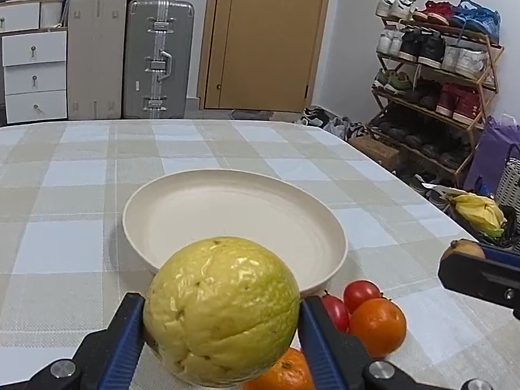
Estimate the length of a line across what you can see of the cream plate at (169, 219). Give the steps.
True size ≈ 23.2 cm
Edges: (123, 211), (349, 243)
Apparent size = √((349 - 123)² + (243 - 211)²) = 228 px
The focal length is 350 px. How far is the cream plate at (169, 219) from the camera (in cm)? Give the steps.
Depth = focal length × true size / apparent size = 350 × 23.2 / 228 = 35.6 cm
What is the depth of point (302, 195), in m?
0.421
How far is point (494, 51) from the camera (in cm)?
131.9
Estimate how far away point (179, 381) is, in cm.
22.0
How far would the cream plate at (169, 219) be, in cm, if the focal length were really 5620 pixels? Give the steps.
Depth = focal length × true size / apparent size = 5620 × 23.2 / 228 = 571.9 cm
